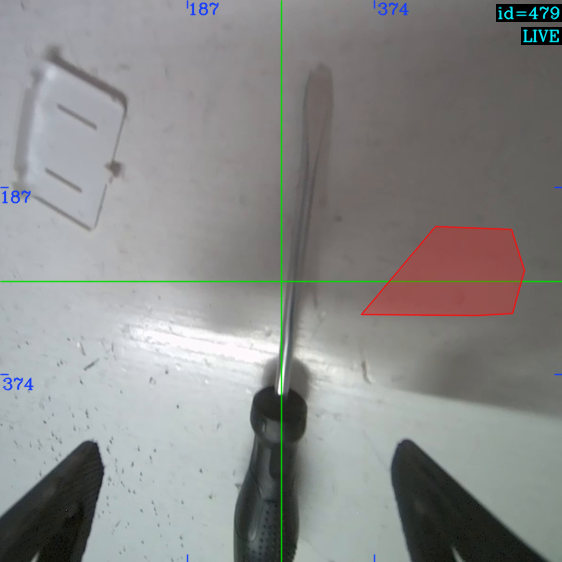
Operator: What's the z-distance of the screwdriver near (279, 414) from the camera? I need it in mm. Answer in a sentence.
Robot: It's about 112 millimeters away.
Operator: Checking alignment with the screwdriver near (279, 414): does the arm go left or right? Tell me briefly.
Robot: Right, I think.
